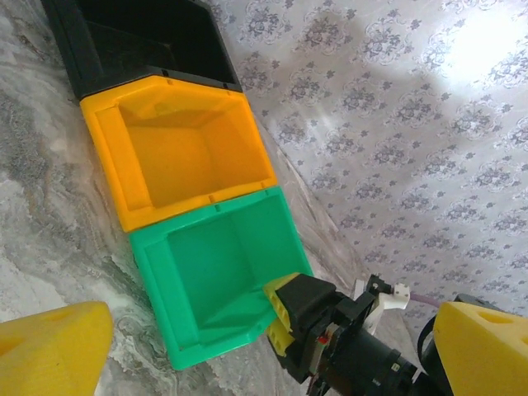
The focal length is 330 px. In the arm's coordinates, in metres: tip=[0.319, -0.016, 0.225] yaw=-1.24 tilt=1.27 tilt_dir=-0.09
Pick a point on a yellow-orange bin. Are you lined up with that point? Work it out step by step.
Yellow-orange bin: pixel (180, 148)
Where the gripper would land if lowered vertically: (2, 373)
Gap right in the picture ≈ 0.081 m
Gap up in the picture ≈ 0.248 m
Picture right, in the arm's axes = (cos(yaw), sin(yaw)) = (cos(-1.24), sin(-1.24)) = (0.325, -0.946)
Picture up, in the arm's axes = (-sin(yaw), cos(yaw)) = (0.946, 0.325)
Move = gap right * picture right + gap up * picture up = 0.081 * (0.325, -0.946) + 0.248 * (0.946, 0.325) = (0.261, 0.004) m
Target = tip + move = (0.319, -0.016) + (0.261, 0.004) = (0.580, -0.012) m
Length of the move = sqrt(0.261^2 + 0.004^2) = 0.261 m
Lined up (within 0.02 m)? 0.261 >= 0.02, so no
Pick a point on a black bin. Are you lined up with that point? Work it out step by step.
Black bin: pixel (114, 43)
Where the gripper would land if lowered vertically: (2, 373)
Gap right in the picture ≈ -0.032 m (measured in the arm's xy plane; from this camera angle, the point appears right of the landing spot)
Gap up in the picture ≈ 0.327 m
Picture right, in the arm's axes = (cos(yaw), sin(yaw)) = (cos(-1.24), sin(-1.24)) = (0.325, -0.946)
Picture up, in the arm's axes = (-sin(yaw), cos(yaw)) = (0.946, 0.325)
Move = gap right * picture right + gap up * picture up = -0.032 * (0.325, -0.946) + 0.327 * (0.946, 0.325) = (0.299, 0.137) m
Target = tip + move = (0.319, -0.016) + (0.299, 0.137) = (0.618, 0.121) m
Length of the move = sqrt(0.299^2 + 0.137^2) = 0.329 m
Lined up (within 0.02 m)? 0.329 >= 0.02, so no
